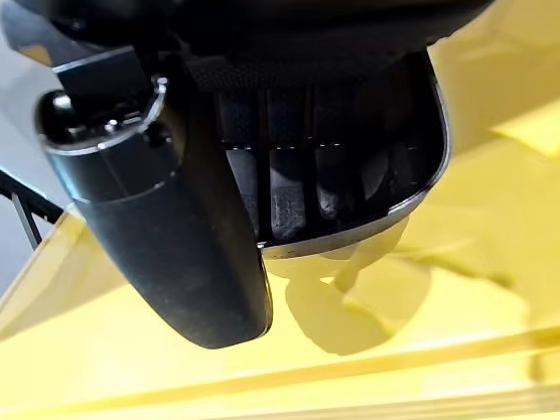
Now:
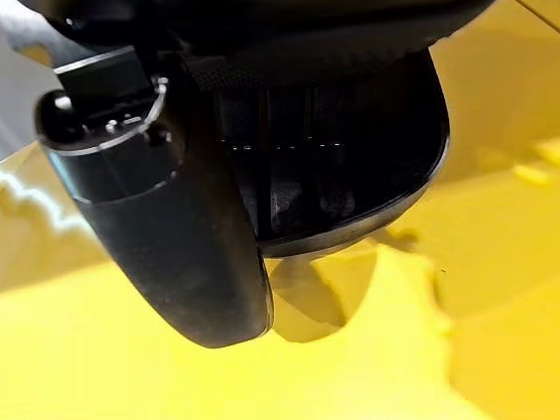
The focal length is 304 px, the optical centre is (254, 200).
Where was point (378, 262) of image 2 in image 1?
[519, 175]
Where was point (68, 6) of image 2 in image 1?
on the gripper
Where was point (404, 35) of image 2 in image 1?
on the gripper
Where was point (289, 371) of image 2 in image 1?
[455, 273]
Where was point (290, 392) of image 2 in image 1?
[462, 288]
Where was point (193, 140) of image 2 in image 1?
on the gripper
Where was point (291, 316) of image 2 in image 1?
[440, 234]
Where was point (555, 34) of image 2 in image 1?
out of view
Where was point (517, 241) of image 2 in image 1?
out of view
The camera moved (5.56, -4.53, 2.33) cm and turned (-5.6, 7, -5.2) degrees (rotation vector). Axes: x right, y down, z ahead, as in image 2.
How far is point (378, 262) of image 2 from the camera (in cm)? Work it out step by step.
Same point in image 1: (519, 175)
Lens distortion: small
Without the rotation = (519, 175) rotated by (5.6, -7, 5.2) degrees = (464, 169)
Shift in y = 169 - 262 = -93 px
Pixels from centre = 169 - 200 = -31 px
Depth = (focal length * move down - pixels from centre * move ahead) / shift = (304 * (-4.53) - (-31) * 2.33) / (-93) = (-1377.12 - (-72.23)) / (-93) = -1304.89 / (-93) = 14.0 cm
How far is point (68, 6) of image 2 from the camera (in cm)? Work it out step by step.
Same point in image 1: it moves with the camera, so can't triangulate
Depth by eye: about 4.8 cm
